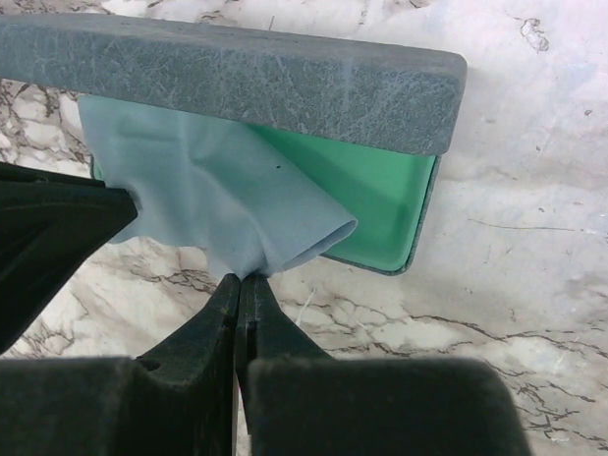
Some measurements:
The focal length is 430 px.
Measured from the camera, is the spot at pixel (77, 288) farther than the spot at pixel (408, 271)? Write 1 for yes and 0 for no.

1

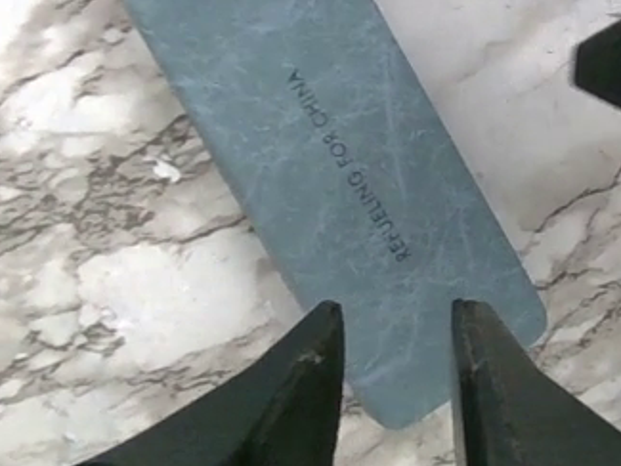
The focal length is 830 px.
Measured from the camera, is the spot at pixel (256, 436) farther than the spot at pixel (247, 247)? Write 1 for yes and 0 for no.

0

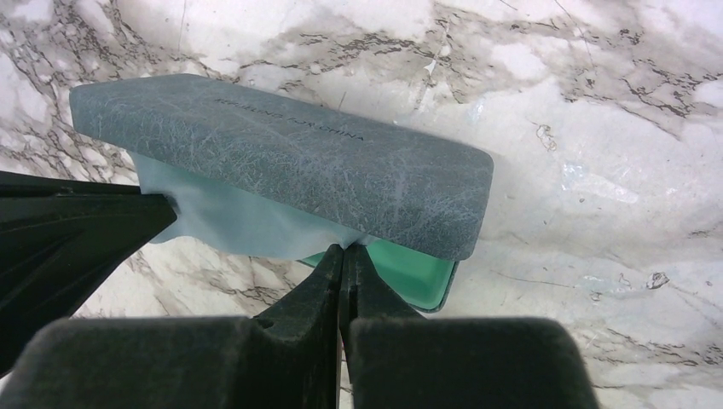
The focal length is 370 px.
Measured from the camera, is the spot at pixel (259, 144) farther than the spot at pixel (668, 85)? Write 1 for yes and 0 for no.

0

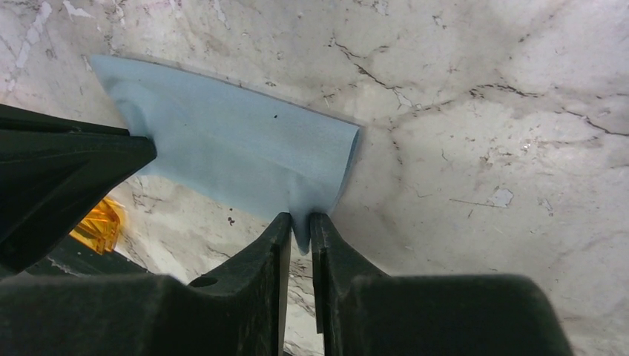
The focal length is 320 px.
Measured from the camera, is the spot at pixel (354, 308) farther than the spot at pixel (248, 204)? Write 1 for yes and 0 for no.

0

